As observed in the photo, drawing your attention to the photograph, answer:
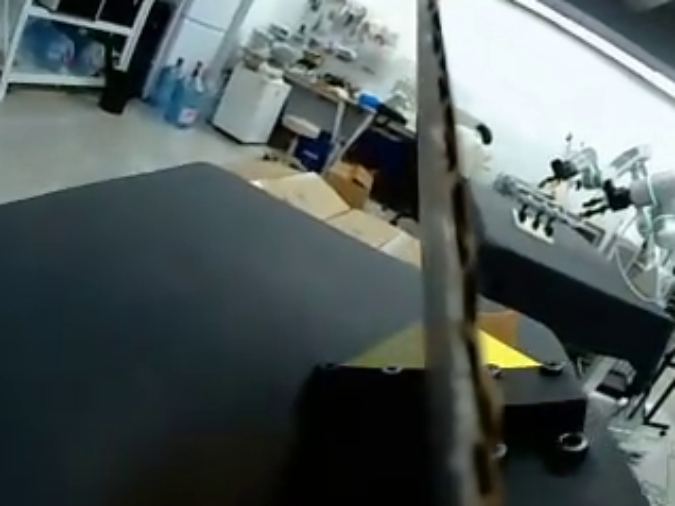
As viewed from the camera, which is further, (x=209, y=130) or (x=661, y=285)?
(x=209, y=130)

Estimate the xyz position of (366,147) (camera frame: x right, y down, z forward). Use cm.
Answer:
(26.8, -101.2, 424.9)

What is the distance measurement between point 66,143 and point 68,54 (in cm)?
81.7

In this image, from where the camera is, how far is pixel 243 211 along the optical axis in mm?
643

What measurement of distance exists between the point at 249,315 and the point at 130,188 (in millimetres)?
248

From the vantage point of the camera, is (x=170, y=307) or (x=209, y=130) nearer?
(x=170, y=307)

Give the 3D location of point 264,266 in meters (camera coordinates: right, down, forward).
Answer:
(-0.086, 0.018, 0.525)

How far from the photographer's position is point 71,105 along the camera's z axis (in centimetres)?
266.1

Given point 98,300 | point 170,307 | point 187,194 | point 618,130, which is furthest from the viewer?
point 618,130

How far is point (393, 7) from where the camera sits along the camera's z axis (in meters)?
4.438

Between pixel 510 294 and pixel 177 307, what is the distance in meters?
1.042

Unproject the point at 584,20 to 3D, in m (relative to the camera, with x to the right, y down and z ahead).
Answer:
(2.500, -2.363, 3.648)

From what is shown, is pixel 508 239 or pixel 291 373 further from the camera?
pixel 508 239

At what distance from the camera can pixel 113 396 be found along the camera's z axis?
0.265m

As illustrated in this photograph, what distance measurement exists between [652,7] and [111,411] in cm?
526.2

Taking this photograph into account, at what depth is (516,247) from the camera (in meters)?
1.234

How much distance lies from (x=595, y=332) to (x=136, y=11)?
11.868 feet

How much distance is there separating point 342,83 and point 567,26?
8.664 ft

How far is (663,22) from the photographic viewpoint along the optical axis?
334.7 cm

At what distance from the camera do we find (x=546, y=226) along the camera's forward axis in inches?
65.33

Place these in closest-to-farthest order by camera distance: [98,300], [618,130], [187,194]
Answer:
[98,300], [187,194], [618,130]

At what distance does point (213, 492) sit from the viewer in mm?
238

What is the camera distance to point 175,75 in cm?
339.7
